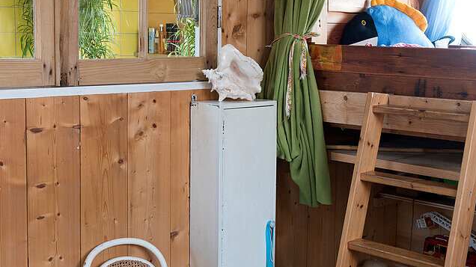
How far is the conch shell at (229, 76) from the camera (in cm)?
264.5
